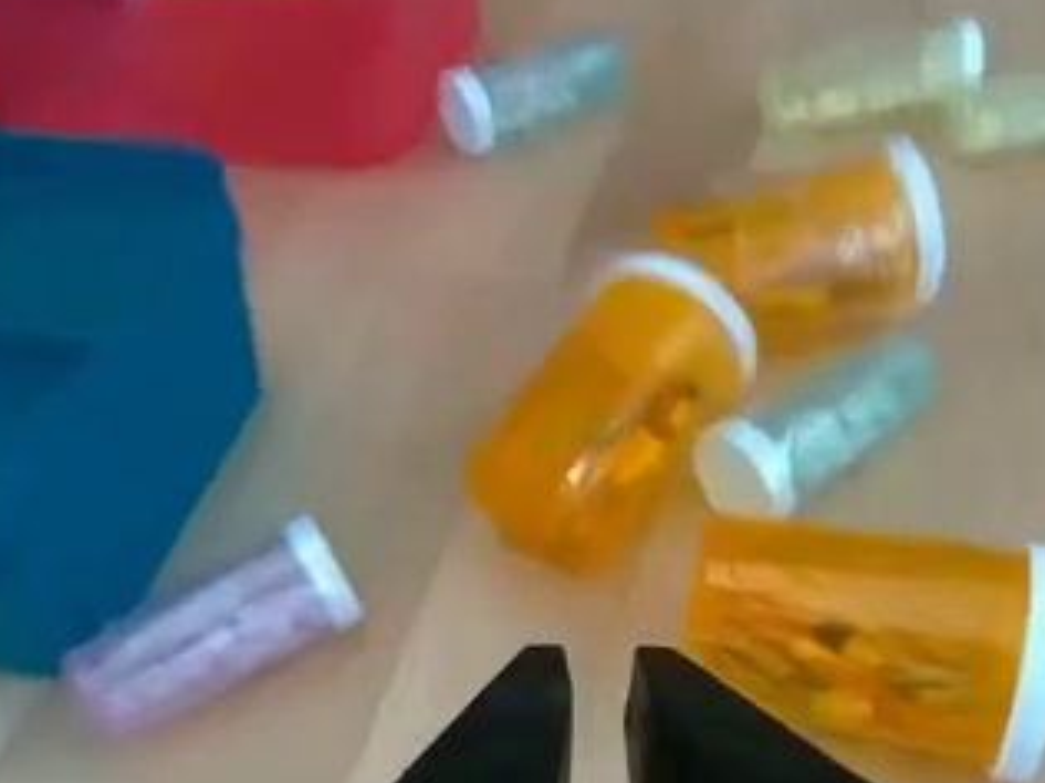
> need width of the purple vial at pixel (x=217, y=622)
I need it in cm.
2.4 centimeters
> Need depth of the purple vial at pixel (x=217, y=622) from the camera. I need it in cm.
23.2 centimeters
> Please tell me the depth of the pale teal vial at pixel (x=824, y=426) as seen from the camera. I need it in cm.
25.2 centimeters
